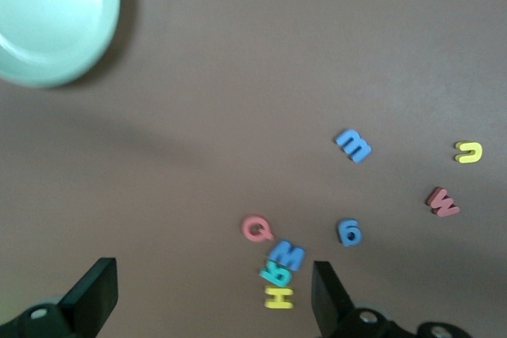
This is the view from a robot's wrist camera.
[request] In the gripper's frame of reference, is the green plate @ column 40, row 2 up or down from the jaws' axis, and how much (mm)? Roughly is fine. Answer in JSON. Positive means up.
[reply] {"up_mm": 209}
[request] Tell me the distance from the viewpoint to the green plate. I need it in mm. Roughly is fine. Answer in JSON.
[reply] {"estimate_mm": 362}
[request] The green plate, left of the hand or right of it? Answer in JSON.
[reply] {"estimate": "left"}
